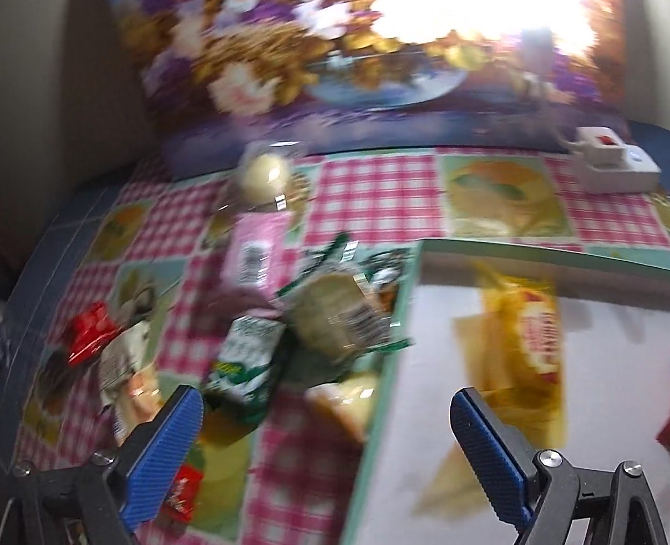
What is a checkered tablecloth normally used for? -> It is used to cover and protect a table.
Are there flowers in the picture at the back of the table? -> Yes, there are.
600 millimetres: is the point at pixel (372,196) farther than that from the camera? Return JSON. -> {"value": false}
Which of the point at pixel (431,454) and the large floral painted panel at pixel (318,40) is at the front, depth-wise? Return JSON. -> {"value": "point at pixel (431,454)"}
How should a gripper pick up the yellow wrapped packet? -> Close the jaws gently around its middle so the contents aren't crushed.
